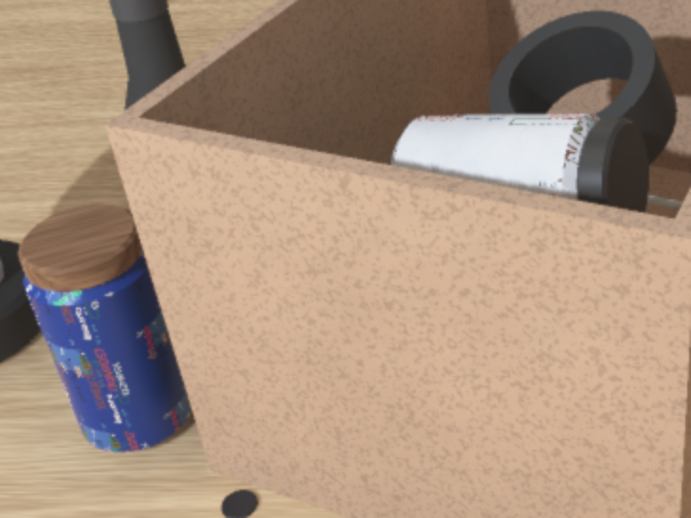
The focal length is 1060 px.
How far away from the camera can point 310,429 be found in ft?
1.744

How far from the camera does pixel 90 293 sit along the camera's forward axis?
0.555 metres

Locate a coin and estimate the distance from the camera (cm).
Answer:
(240, 505), 57.7 cm

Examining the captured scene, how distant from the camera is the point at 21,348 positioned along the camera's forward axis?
71.0cm

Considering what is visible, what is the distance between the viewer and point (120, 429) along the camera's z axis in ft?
1.990

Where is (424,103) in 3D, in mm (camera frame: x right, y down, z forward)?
(53, -106, 715)

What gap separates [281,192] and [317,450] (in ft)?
0.517

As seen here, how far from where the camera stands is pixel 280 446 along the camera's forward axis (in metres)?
0.554

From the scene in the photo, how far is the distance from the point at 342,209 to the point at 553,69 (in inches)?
10.49

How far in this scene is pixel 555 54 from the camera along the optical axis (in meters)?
0.633

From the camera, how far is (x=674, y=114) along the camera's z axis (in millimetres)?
600

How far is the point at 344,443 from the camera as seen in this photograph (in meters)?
0.524

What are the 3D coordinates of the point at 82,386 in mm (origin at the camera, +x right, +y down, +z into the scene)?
(-139, 67, 590)

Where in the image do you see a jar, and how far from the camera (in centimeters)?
[105, 327], 56.5 centimeters
